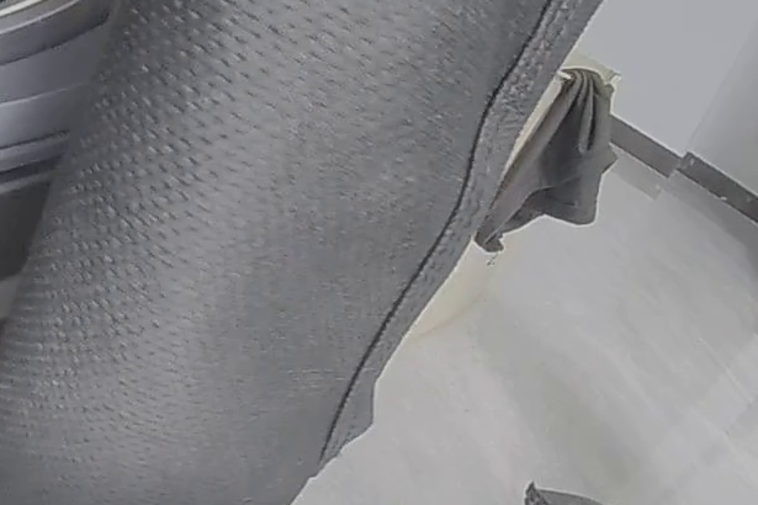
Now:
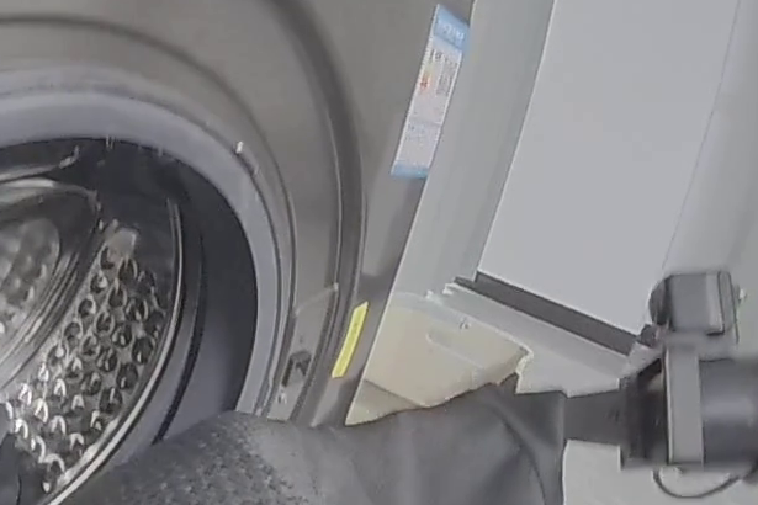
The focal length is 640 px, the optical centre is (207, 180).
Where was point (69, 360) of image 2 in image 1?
out of view
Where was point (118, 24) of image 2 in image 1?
out of view
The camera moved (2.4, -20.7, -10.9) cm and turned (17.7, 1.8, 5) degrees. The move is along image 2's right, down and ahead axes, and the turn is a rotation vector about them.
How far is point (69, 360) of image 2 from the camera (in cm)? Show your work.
In image 1: out of view, so can't triangulate
Estimated depth: about 59.3 cm
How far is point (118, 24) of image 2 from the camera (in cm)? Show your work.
In image 1: out of view, so can't triangulate
Estimated depth: about 22.9 cm
